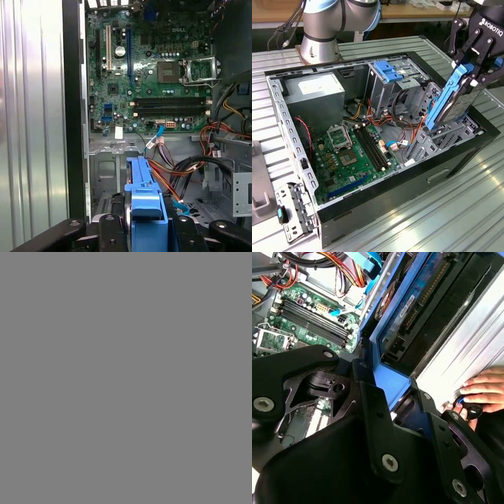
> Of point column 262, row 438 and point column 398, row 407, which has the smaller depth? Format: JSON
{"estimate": "point column 262, row 438"}
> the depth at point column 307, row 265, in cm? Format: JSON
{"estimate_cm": 30.4}
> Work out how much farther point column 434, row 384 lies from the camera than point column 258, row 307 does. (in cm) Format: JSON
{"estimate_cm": 10.4}
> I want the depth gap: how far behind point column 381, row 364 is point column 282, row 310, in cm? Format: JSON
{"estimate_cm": 24.2}
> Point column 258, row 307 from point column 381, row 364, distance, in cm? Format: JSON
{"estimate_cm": 36.6}
